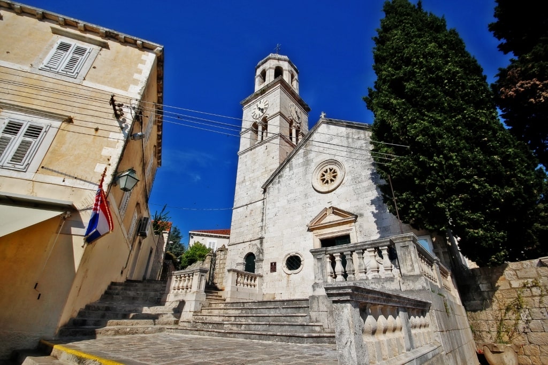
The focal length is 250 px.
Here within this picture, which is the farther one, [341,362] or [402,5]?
[402,5]

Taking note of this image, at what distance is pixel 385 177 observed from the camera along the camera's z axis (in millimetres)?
9141

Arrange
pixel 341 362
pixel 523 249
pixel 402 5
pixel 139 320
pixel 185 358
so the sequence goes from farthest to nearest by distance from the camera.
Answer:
pixel 402 5
pixel 523 249
pixel 139 320
pixel 185 358
pixel 341 362

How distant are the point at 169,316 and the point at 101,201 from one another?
3930 mm

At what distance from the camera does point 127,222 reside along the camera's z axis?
10383 mm

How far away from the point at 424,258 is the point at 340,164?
21.9 feet

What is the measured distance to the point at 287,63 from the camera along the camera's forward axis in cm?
2245

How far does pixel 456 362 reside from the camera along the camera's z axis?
4.85m

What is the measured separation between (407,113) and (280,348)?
814 centimetres

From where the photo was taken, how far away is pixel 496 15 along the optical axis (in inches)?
408

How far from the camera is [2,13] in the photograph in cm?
852

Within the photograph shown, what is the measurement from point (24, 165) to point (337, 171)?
10.8m

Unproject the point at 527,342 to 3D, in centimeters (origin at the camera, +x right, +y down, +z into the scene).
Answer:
(680, 430, 667)

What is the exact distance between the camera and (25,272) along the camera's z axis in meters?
5.30

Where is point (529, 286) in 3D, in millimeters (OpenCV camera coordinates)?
(7225, 2951, 7035)

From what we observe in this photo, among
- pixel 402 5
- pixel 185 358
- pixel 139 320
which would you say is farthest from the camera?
pixel 402 5

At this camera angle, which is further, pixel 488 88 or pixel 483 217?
pixel 488 88

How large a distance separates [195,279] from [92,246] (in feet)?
10.1

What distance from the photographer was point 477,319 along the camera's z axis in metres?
7.56

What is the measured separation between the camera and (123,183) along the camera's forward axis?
6715 millimetres

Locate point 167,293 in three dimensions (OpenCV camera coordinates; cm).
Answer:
(-367, 384, 859)

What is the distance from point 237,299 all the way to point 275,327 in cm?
435

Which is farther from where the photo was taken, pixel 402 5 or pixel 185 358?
pixel 402 5
